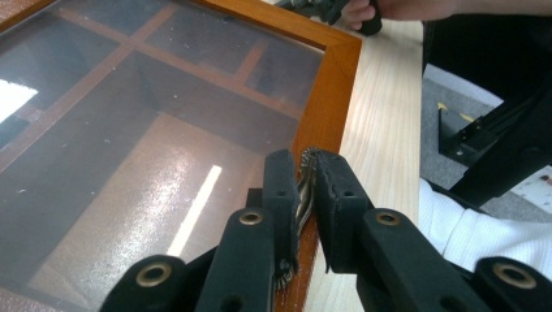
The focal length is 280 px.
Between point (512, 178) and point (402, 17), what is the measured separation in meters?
0.291

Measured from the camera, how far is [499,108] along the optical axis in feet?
4.075

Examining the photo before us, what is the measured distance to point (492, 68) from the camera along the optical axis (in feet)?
4.105

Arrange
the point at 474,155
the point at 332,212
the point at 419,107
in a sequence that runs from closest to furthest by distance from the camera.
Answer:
the point at 332,212
the point at 419,107
the point at 474,155

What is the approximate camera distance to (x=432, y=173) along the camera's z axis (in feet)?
4.097

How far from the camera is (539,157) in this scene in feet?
1.217

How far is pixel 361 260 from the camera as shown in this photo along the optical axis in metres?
0.076

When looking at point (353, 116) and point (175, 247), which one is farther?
point (353, 116)

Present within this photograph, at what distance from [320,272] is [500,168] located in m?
0.374

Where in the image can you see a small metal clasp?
(303,189)

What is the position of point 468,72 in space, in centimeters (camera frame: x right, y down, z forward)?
(92.3, -40.6, 134.9)

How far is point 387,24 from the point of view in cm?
37.1

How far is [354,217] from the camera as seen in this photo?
0.077 meters

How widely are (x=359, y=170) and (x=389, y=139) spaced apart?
0.177ft

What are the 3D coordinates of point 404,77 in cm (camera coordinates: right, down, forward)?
(14.6, -9.0, 32.0)

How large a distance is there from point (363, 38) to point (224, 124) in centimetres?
23.7

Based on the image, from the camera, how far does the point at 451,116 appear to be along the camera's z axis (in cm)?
148.4

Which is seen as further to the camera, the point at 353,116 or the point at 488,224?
the point at 488,224
